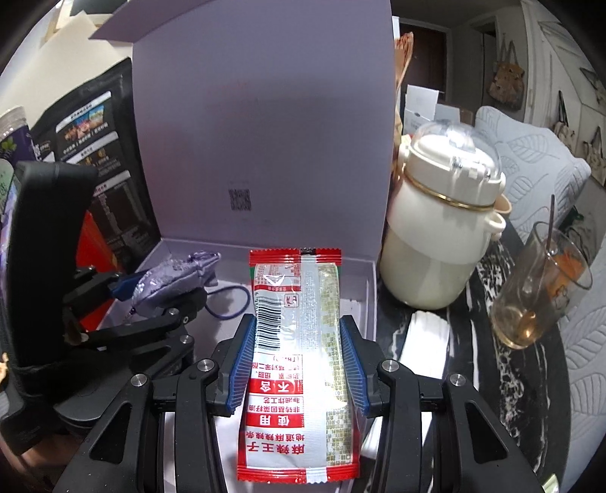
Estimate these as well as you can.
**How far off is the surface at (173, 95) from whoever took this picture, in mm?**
135mm

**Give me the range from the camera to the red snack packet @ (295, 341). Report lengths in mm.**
111mm

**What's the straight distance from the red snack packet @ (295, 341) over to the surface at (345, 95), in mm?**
145mm

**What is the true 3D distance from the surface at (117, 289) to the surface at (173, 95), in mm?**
156mm

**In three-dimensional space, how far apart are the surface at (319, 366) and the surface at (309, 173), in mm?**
121mm

